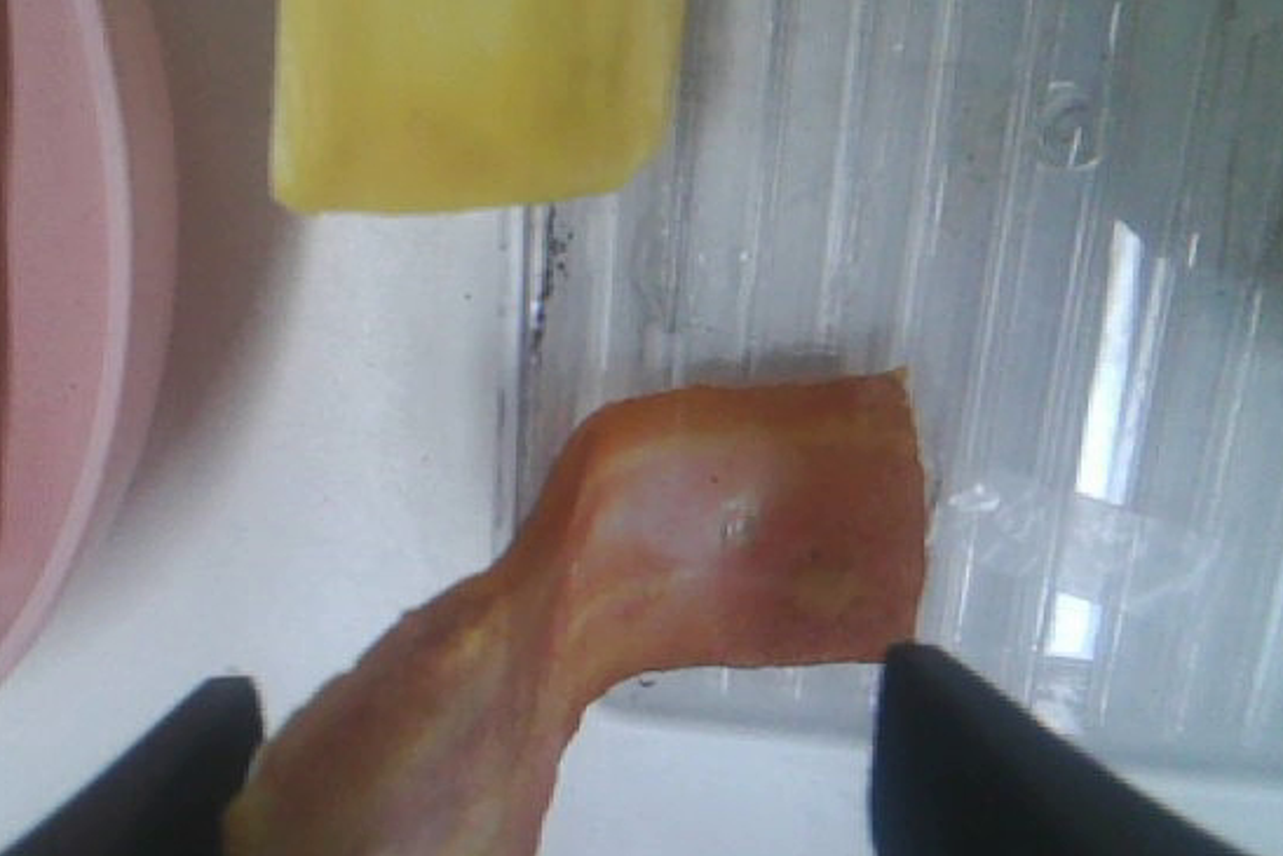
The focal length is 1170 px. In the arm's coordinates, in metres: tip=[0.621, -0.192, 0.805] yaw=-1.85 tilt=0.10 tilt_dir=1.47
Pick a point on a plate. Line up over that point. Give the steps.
Plate: at (76, 200)
Where the gripper would land: (549, 744)
Gap right in the image ~ -0.070 m
Gap up in the image ~ 0.042 m
Image right, in the arm's axes = (cos(yaw), sin(yaw)) = (cos(-1.85), sin(-1.85)) = (-0.276, -0.961)
Image up, in the arm's axes = (-sin(yaw), cos(yaw)) = (0.961, -0.276)
Move = gap right * image right + gap up * image up = -0.070 * (-0.276, -0.961) + 0.042 * (0.961, -0.276) = (0.060, 0.056) m
Target = tip + move = (0.621, -0.192) + (0.060, 0.056) = (0.681, -0.136) m
Length of the move = sqrt(0.060**2 + 0.056**2) = 0.082 m
Already lined up (within 0.02 m)? 0.082 >= 0.02, so no
